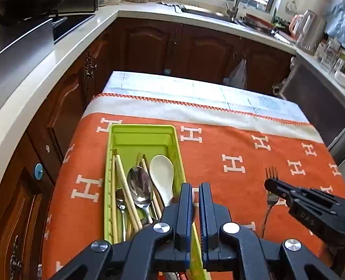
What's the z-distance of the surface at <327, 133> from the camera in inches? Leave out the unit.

30.1

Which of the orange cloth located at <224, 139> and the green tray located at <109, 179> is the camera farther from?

orange cloth

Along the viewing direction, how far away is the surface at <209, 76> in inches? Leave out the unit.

45.1

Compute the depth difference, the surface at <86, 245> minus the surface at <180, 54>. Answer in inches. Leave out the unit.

-31.5

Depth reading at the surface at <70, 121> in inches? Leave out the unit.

22.1

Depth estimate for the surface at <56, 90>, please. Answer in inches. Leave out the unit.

16.7

